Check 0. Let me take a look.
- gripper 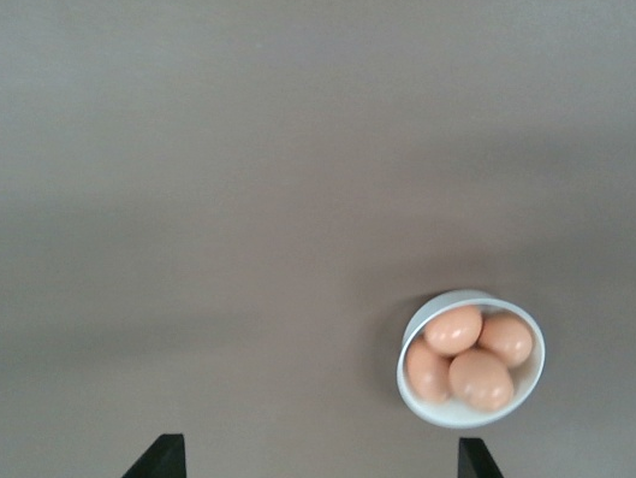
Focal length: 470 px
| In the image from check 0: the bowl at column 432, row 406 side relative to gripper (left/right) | Right. |
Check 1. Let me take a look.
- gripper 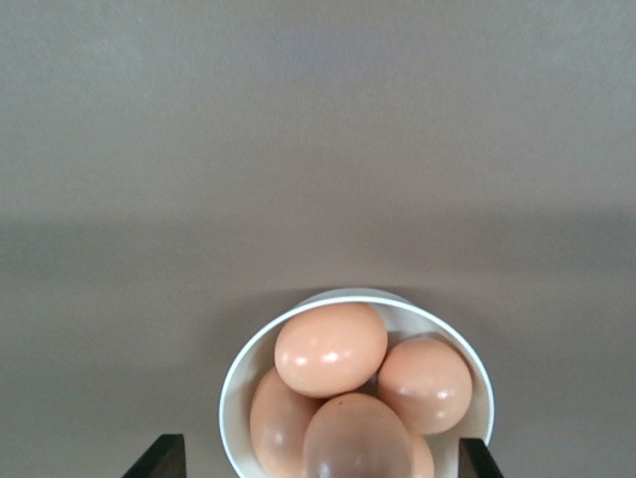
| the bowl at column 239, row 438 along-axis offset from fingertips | 5 cm. |
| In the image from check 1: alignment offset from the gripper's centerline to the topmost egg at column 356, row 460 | Right: 1 cm and down: 1 cm. |
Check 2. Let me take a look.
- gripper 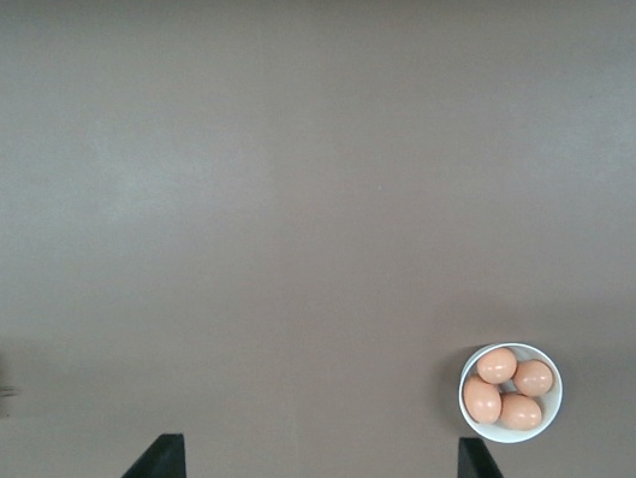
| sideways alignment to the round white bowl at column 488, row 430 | Right: 17 cm. |
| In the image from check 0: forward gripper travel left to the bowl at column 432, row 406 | 22 cm. |
